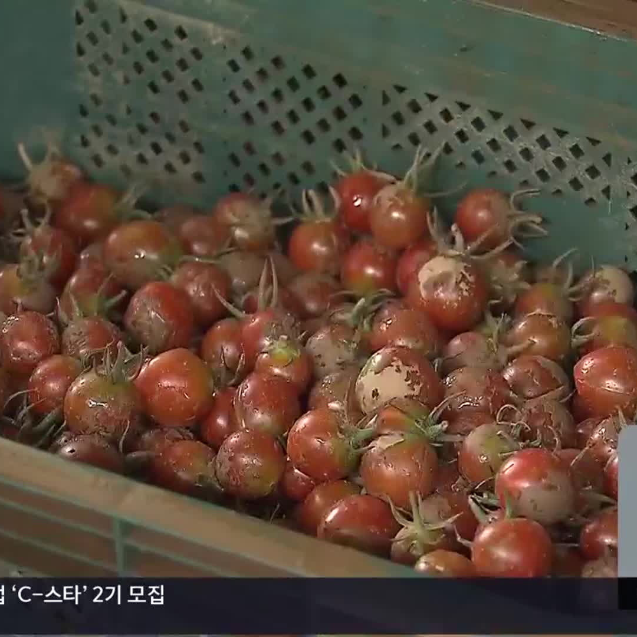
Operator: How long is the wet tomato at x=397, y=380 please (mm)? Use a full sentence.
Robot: The real-world length of the wet tomato at x=397, y=380 comes to approximately 31 millimetres.
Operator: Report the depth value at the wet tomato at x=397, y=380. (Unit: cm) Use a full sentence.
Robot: The wet tomato at x=397, y=380 sits 84.6 centimetres from the camera.
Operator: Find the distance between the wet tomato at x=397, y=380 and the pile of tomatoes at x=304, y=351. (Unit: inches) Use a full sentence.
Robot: The wet tomato at x=397, y=380 and the pile of tomatoes at x=304, y=351 sit about 2.2 inches from each other.
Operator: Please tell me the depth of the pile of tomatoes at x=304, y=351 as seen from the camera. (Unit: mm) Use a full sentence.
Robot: The pile of tomatoes at x=304, y=351 sits 890 millimetres from the camera.
